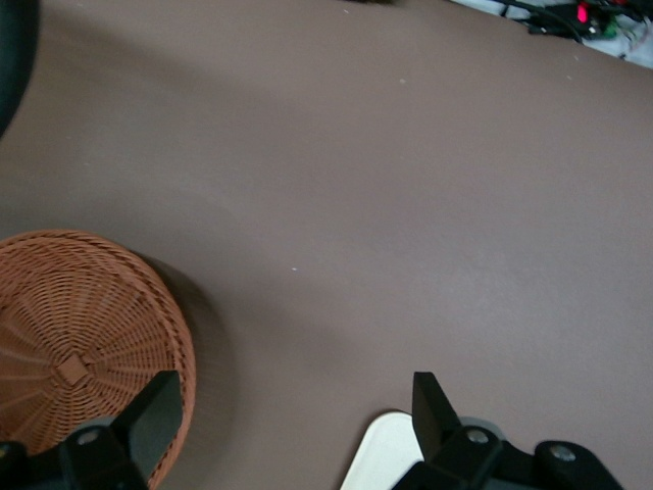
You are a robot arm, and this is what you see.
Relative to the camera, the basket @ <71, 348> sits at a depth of 422 millimetres.
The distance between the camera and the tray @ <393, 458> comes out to 403 millimetres.
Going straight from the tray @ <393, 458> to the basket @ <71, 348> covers 359 millimetres.
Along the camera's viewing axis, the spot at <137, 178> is 444 millimetres out.
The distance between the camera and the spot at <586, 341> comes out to 400 millimetres.
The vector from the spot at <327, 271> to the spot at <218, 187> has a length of 151 millimetres.
